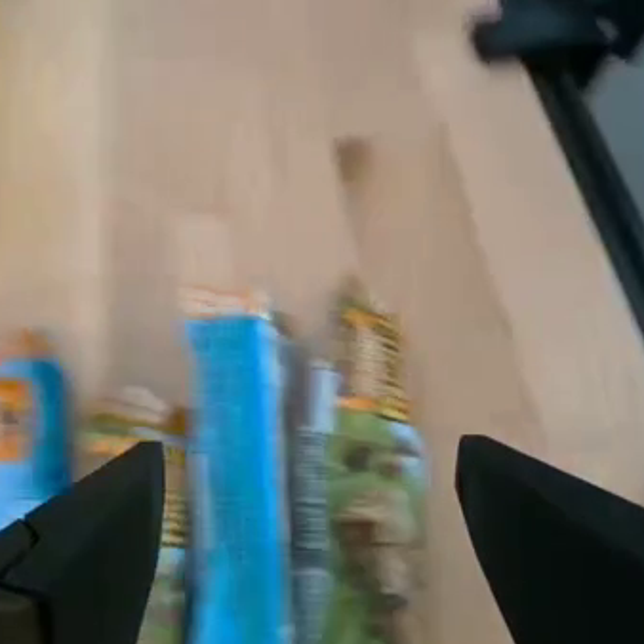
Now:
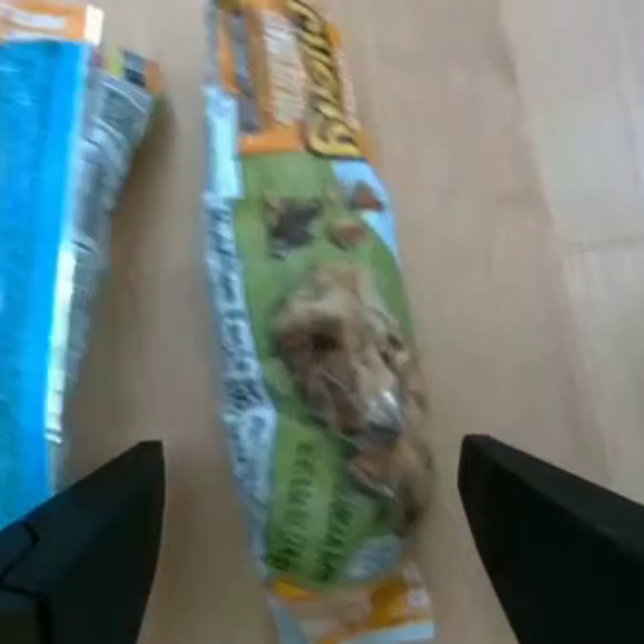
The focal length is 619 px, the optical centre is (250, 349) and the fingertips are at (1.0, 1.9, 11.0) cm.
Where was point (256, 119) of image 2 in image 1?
[346, 389]
